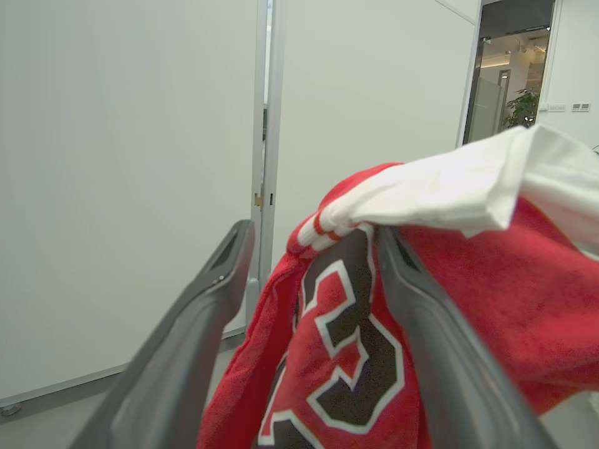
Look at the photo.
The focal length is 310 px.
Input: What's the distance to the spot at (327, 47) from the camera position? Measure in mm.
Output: The camera is 894 mm from the spot at (327, 47).
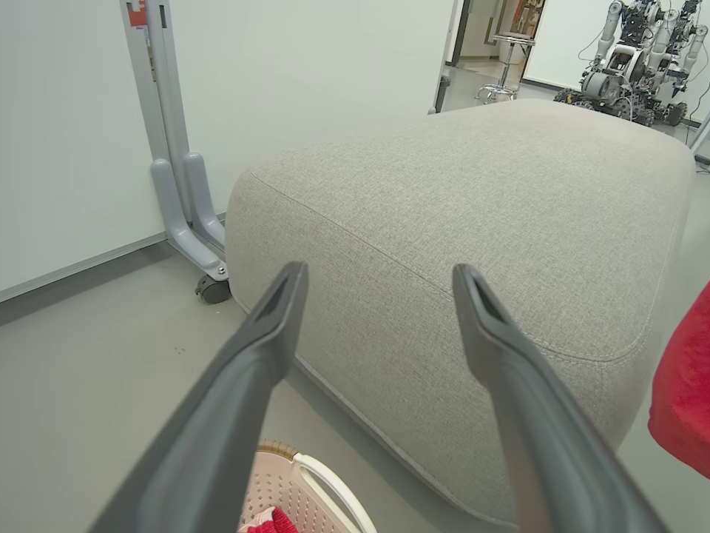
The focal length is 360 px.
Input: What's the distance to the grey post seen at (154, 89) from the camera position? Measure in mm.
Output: The camera is 644 mm from the grey post seen at (154, 89).
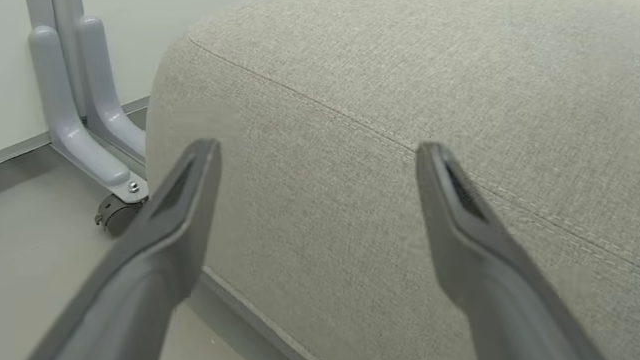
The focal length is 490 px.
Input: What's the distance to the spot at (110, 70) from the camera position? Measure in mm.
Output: The camera is 711 mm from the spot at (110, 70).
